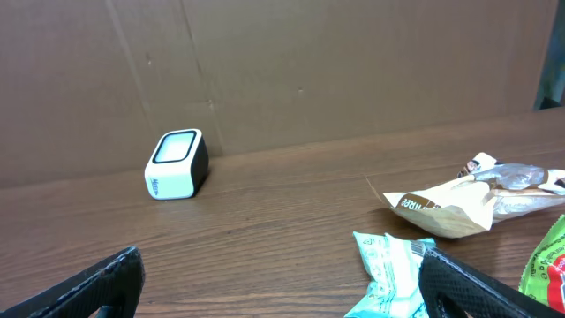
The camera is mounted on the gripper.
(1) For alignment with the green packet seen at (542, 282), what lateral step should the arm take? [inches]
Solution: 7.4 in right.
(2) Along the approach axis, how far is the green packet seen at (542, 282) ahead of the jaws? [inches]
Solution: The green packet seen at (542, 282) is 3.1 in ahead.
